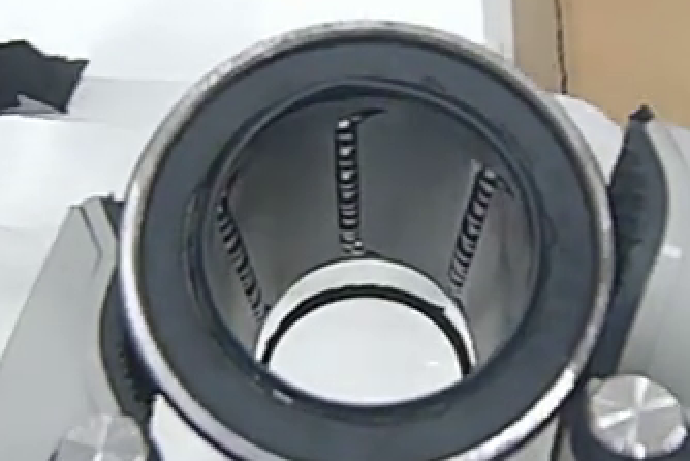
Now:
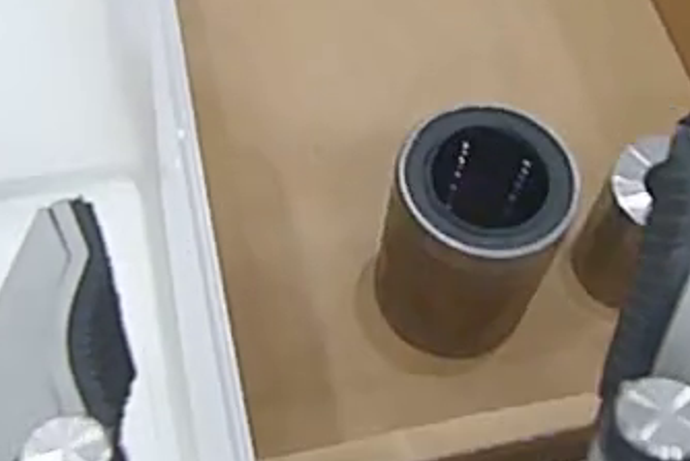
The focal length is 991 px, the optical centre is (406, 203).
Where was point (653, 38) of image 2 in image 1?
out of view
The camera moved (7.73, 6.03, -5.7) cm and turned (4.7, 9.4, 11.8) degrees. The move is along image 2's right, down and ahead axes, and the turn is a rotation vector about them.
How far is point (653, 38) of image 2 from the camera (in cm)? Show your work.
In image 1: out of view, so can't triangulate
Depth ≈ 39.5 cm
